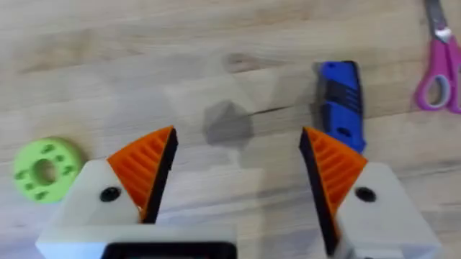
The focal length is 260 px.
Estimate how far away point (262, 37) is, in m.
0.367
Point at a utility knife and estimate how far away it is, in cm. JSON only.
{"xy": [339, 101], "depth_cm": 33.5}
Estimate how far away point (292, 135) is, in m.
0.371
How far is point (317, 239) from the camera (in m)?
0.377
